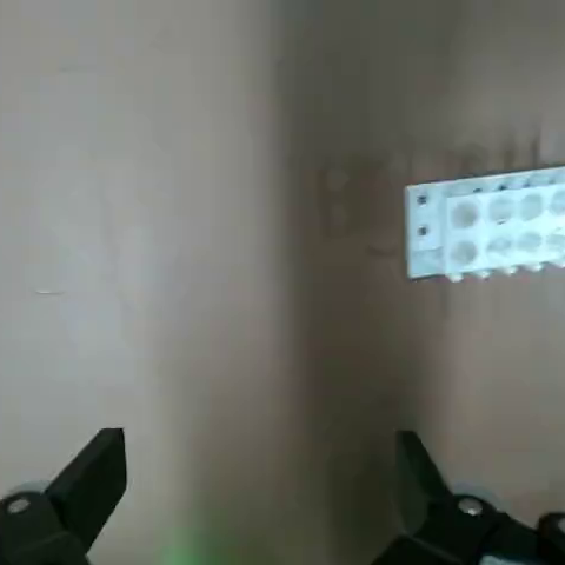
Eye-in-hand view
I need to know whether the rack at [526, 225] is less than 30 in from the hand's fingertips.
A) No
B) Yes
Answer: B
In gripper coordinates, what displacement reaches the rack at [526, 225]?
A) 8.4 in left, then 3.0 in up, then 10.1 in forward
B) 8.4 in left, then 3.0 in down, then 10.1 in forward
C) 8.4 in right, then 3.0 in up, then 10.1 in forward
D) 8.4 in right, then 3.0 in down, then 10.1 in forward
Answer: C
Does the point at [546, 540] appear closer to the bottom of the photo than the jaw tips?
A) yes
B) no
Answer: A
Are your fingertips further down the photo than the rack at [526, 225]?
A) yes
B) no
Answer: A
